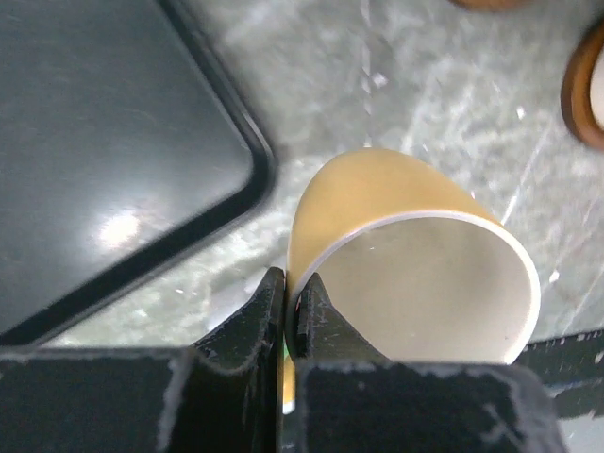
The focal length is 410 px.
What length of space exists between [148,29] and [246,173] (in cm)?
10.2

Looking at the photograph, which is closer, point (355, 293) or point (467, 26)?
point (355, 293)

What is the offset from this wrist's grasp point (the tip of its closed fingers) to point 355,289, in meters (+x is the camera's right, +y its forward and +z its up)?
(0.025, 0.029, -0.009)

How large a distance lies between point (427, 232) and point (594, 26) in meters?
0.227

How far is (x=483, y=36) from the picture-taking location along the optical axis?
267 mm

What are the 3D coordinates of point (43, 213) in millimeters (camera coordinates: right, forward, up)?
(-170, 271, 8)

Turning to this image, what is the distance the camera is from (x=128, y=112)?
255mm

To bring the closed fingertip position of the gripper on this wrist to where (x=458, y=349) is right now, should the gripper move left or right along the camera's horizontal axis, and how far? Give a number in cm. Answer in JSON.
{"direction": "right", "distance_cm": 6.1}

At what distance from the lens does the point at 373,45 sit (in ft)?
0.854

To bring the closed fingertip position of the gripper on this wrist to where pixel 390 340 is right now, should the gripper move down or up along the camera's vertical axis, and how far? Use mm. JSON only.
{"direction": "down", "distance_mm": 29}

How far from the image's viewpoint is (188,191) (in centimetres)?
27.9

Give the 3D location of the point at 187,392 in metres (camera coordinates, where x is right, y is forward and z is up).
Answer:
(-0.010, 0.034, -0.014)

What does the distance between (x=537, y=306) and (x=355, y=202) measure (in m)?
0.066

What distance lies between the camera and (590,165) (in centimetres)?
31.9

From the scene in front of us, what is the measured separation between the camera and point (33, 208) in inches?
10.59

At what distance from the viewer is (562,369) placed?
1.337 ft

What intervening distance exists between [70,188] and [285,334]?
237mm

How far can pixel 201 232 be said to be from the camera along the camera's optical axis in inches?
10.88

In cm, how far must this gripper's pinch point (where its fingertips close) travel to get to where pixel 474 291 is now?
6.9

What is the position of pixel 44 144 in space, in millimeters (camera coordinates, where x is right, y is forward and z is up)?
(-159, 255, 50)

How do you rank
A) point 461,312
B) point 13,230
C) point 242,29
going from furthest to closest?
point 13,230
point 242,29
point 461,312

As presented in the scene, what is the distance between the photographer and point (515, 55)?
10.84 inches

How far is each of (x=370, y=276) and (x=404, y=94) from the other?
151mm

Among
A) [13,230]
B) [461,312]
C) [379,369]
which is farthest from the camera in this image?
[13,230]

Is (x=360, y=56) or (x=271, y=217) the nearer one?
(x=360, y=56)

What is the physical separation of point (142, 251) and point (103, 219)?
0.033 metres

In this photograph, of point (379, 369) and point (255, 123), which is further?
point (255, 123)
